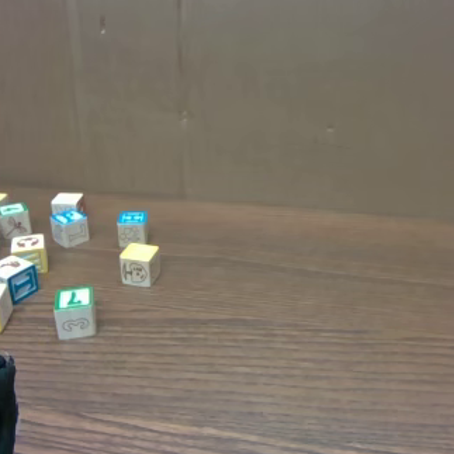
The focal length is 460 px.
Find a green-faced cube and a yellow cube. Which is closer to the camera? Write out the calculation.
Green-faced cube: at (73, 307), depth ≈ 36.7 cm
Yellow cube: at (27, 245), depth ≈ 45.3 cm
Comparison: 36.7 < 45.3
Closer to the camera: green-faced cube
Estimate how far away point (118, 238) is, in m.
0.513
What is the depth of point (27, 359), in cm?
35.4
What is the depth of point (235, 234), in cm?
56.0
